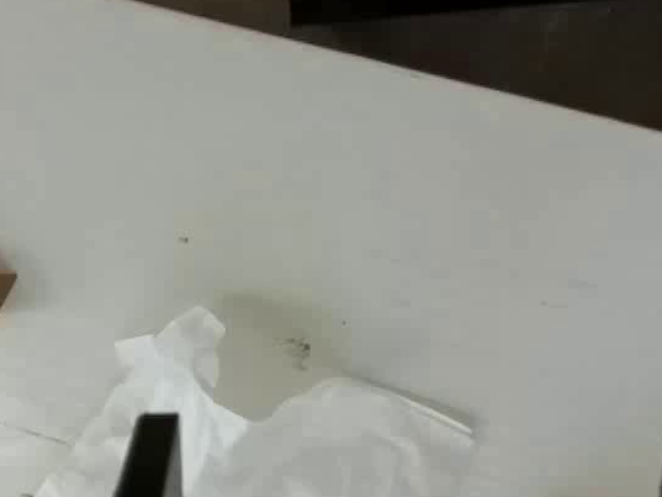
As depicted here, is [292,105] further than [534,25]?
No

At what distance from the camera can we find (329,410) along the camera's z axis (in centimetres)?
34.7

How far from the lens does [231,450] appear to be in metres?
0.352

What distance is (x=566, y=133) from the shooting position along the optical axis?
322 millimetres

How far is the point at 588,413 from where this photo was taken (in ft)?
1.094

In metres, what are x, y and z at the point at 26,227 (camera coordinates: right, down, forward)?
(-0.121, -0.008, 0.351)

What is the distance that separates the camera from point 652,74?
1.054m

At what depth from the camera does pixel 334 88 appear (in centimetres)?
32.8

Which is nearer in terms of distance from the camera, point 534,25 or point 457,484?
point 457,484

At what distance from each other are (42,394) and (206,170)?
0.117 m

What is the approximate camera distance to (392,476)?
347 millimetres

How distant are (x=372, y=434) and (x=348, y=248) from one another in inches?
2.87

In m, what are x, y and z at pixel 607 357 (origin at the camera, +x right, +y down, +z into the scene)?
(0.098, 0.039, 0.330)

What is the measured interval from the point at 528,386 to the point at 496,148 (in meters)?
0.087

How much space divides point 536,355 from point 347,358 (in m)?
0.069

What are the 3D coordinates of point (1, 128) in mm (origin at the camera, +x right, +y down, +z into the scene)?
(-127, -46, 346)

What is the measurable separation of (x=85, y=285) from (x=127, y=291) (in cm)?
1.8

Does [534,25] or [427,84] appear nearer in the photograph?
[427,84]

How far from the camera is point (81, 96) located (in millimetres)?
340

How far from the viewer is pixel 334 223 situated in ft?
1.101

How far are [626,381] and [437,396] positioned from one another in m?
0.067
